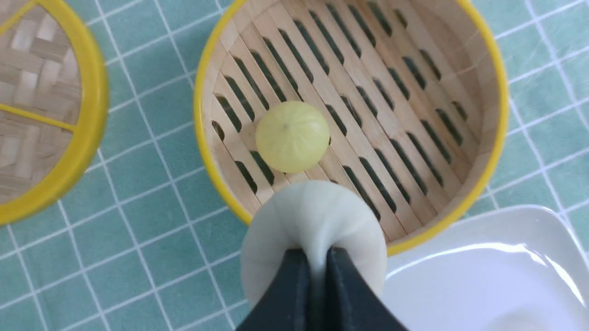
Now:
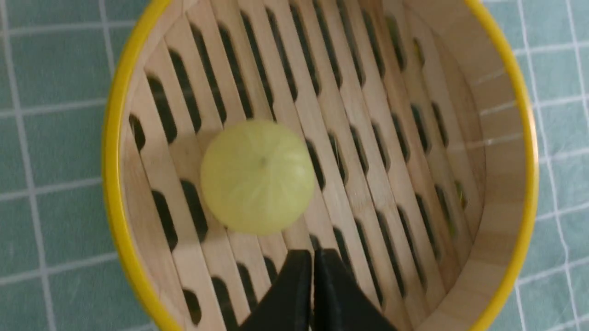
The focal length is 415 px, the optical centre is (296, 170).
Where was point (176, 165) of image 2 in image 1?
[245, 143]
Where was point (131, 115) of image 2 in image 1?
[213, 121]
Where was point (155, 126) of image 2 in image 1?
[228, 124]
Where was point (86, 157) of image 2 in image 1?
[197, 155]
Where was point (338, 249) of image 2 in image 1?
[366, 171]
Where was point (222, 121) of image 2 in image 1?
[267, 110]
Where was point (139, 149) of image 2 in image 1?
[222, 139]
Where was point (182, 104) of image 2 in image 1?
[240, 105]
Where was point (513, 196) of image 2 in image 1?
[490, 101]
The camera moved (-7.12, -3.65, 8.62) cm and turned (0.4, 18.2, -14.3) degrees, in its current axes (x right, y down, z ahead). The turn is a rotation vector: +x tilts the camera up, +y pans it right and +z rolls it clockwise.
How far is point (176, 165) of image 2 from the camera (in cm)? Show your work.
In image 1: (245, 143)
Lens distortion: small
With the camera's turn undone = (245, 143) rotated by (-0.4, -18.2, 14.3) degrees = (111, 113)
Parallax in x = 111 − 176 = -65 px
Pixels from centre = 111 − 296 = -185 px
Depth = (focal length × move right − pixels from centre × move ahead) / parallax = (415 × (-7.12) − (-185) × 8.62) / (-65) = (-2954.8 − (-1594.7)) / (-65) = -1360.1 / (-65) = 20.9 cm
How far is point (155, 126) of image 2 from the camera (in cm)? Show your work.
In image 1: (228, 124)
Lens distortion: small
With the camera's turn undone = (228, 124) rotated by (-0.4, -18.2, 14.3) degrees = (97, 88)
Parallax in x = 97 − 155 = -58 px
Pixels from centre = 97 − 296 = -199 px
Depth = (focal length × move right − pixels from centre × move ahead) / parallax = (415 × (-7.12) − (-199) × 8.62) / (-58) = (-2954.8 − (-1715.38)) / (-58) = -1239.42 / (-58) = 21.4 cm
